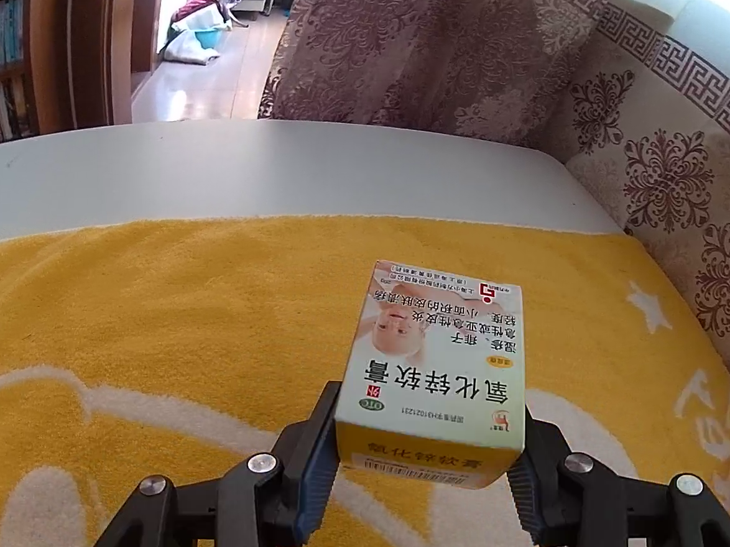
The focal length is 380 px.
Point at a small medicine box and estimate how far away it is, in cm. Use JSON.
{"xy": [441, 370], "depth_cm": 9.0}
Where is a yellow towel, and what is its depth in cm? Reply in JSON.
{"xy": [167, 320], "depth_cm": 16.1}
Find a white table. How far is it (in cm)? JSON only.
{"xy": [229, 165], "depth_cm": 26.1}
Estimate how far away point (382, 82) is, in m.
0.38
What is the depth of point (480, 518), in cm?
15.0
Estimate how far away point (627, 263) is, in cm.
34.7
